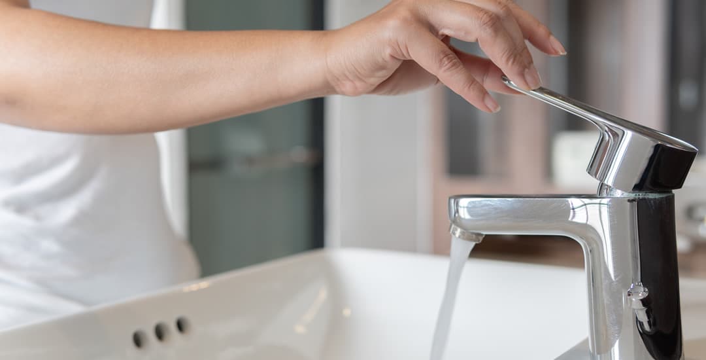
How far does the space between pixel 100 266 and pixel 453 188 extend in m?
1.78

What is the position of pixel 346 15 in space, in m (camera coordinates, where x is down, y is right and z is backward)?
(-0.54, -0.02, -2.37)

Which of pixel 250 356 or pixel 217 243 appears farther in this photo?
pixel 217 243

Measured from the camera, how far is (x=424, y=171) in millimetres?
2398

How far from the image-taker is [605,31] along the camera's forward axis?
2.00 metres

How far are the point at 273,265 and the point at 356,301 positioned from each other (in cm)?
9

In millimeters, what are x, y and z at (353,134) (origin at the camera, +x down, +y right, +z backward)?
(-154, 3, -2432)

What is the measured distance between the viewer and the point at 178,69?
1.40 ft

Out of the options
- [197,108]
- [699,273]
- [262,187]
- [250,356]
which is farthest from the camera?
[262,187]

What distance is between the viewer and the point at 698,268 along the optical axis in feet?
6.15

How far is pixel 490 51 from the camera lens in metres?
0.39

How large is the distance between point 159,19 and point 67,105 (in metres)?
1.36

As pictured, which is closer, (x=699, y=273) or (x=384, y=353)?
(x=384, y=353)

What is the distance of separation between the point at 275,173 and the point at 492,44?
1.94 metres

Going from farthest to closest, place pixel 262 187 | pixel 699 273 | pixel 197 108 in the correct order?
pixel 262 187
pixel 699 273
pixel 197 108

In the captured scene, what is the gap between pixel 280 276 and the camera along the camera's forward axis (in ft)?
2.19

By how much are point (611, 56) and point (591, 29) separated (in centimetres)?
10

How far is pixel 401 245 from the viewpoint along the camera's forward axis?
2.52 meters

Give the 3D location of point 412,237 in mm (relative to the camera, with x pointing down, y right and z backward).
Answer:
(201, 208, -2496)

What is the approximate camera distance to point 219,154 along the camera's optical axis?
2.05m

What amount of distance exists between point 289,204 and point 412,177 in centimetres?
43

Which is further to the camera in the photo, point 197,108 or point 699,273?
point 699,273

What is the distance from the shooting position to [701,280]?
0.60 meters
